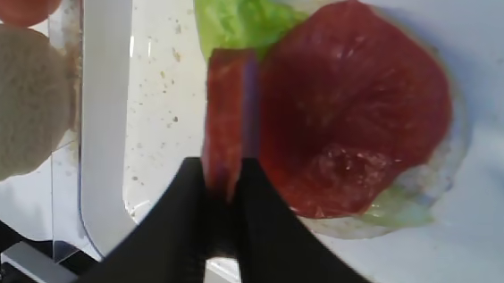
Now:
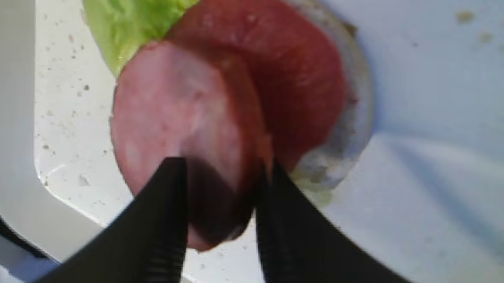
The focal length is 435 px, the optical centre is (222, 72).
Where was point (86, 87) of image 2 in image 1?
[175, 119]
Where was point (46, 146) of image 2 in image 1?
[135, 178]
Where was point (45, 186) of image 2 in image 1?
[132, 216]
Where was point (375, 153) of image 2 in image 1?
[470, 171]
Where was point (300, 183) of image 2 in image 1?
[398, 200]
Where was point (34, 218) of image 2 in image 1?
hidden
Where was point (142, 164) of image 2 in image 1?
hidden
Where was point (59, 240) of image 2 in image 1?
hidden
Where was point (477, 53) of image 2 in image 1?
out of view
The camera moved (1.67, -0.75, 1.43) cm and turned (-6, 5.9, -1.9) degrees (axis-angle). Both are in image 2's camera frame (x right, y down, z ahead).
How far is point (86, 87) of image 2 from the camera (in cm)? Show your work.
Same point in image 1: (175, 119)
Lens distortion: small
Without the rotation = (175, 119) rotated by (6, -5.9, 1.9) degrees = (129, 71)
Disparity in x = 129 − 86 = 43 px
Pixels from centre = 129 − 222 = -93 px
Depth = (focal length × move right − pixels from centre × move ahead) / disparity = (435 × 1.67 − (-93) × 1.43) / 43 = (726.45 − (-132.99)) / 43 = 859.44 / 43 = 20.0 cm
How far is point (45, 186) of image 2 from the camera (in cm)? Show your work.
Same point in image 1: (132, 216)
Lens distortion: small
Without the rotation = (132, 216) rotated by (6, -5.9, 1.9) degrees = (83, 166)
Disparity in x = 83 − 45 = 38 px
Pixels from centre = 83 − 222 = -139 px
Depth = (focal length × move right − pixels from centre × move ahead) / disparity = (435 × 1.67 − (-139) × 1.43) / 38 = (726.45 − (-198.77)) / 38 = 925.22 / 38 = 24.3 cm
